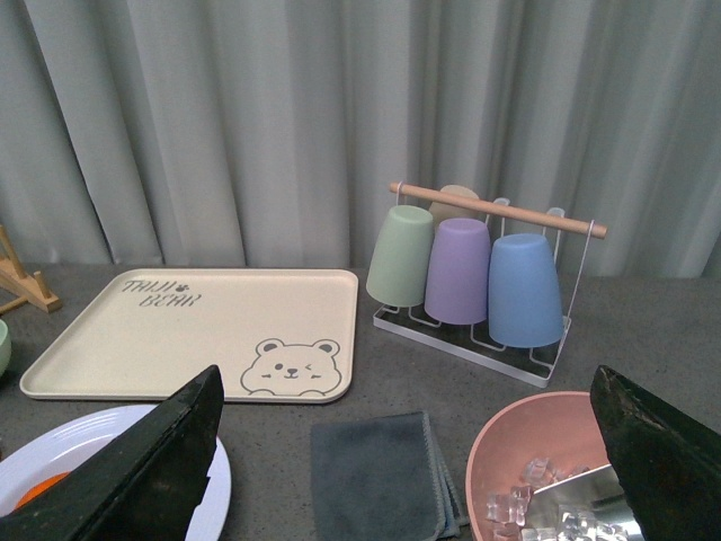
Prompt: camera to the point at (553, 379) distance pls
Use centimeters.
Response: In this image, the depth of the point at (553, 379) is roughly 52.1 centimeters.

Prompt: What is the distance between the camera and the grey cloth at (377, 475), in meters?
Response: The grey cloth at (377, 475) has a depth from the camera of 0.404 meters.

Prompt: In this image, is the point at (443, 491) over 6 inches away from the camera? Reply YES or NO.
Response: YES

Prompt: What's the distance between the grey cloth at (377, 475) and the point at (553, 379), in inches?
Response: In the real scene, the grey cloth at (377, 475) and the point at (553, 379) are separated by 9.7 inches, point to point.

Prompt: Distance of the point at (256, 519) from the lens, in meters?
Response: Seen from the camera, the point at (256, 519) lies at a depth of 0.380 meters.

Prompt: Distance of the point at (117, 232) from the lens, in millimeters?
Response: In this image, the depth of the point at (117, 232) is roughly 729 millimeters.

